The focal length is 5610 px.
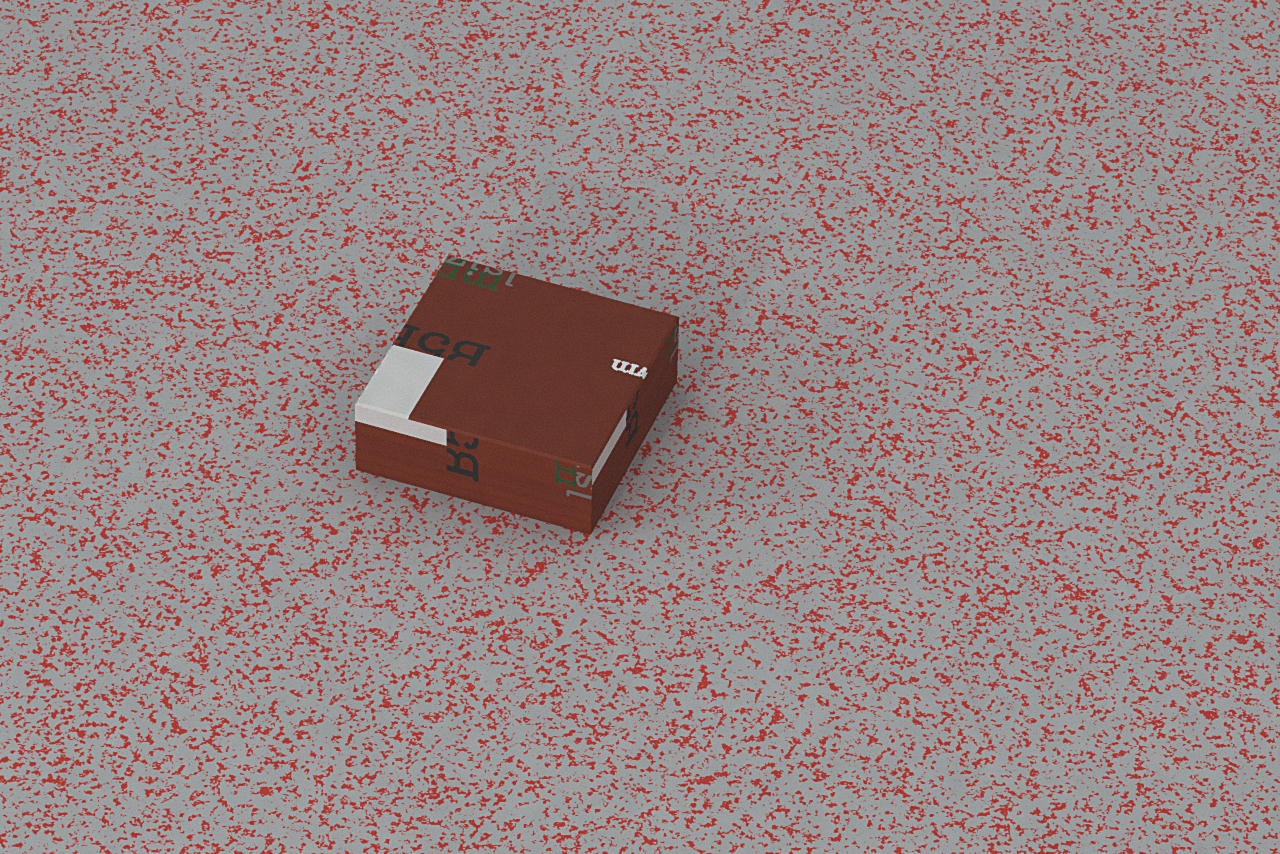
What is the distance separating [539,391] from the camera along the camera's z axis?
1730 millimetres

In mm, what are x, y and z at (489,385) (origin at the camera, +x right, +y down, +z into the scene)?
(-46, -13, 1732)

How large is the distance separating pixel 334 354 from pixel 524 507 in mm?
97

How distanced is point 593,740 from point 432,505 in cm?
11.2

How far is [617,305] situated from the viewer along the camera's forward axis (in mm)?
1761

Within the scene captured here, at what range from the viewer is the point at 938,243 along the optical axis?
1.83 m

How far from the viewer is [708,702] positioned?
1673 millimetres

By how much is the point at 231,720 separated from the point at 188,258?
0.21 m

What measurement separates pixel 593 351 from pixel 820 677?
5.33 inches

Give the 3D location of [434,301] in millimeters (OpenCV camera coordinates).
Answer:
(-64, -39, 1760)

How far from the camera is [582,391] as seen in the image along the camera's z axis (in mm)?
1731

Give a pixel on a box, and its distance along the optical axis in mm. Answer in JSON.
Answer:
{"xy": [517, 394], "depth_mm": 1729}

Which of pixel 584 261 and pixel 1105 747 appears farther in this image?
pixel 584 261

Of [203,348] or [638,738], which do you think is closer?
[638,738]

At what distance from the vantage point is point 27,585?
170.3cm

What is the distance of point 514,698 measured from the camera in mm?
1672

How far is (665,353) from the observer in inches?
69.06
